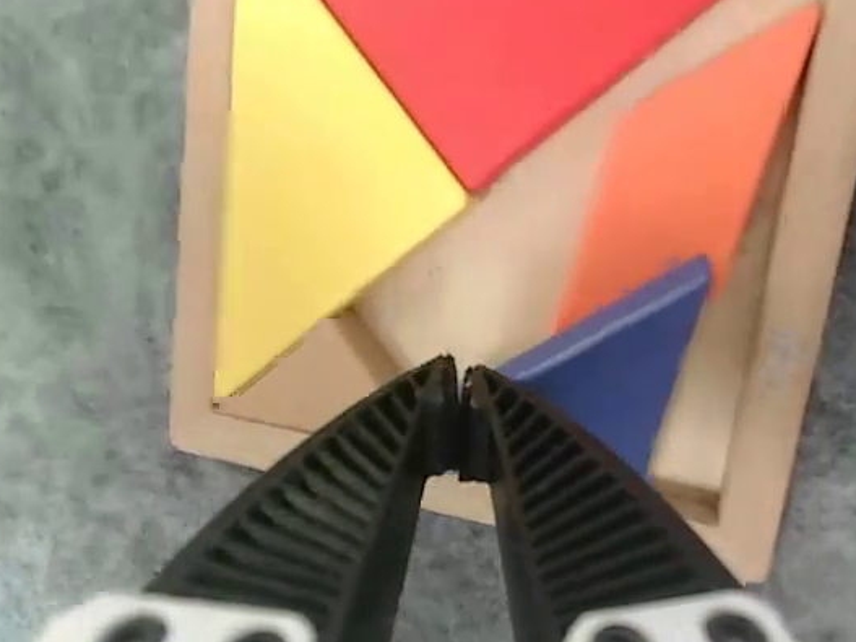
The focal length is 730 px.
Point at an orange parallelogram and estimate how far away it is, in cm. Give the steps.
Position in the image: (696, 160)
Edge pixels: (610, 141), (754, 197)
Span in the image = √((754 − 610)² + (197 − 141)²) = 155 px
Actual span ≈ 2.6 cm
Depth = focal length × actual span ÷ span in the image = 730 × 2.6 ÷ 155 = 12.2 cm
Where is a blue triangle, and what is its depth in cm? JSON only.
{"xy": [621, 355], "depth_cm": 12.0}
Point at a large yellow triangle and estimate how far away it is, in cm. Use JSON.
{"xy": [312, 187], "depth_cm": 13.9}
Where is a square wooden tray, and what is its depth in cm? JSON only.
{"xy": [822, 200], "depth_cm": 11.8}
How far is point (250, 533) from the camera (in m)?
0.086
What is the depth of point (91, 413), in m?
0.171
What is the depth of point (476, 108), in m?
0.128
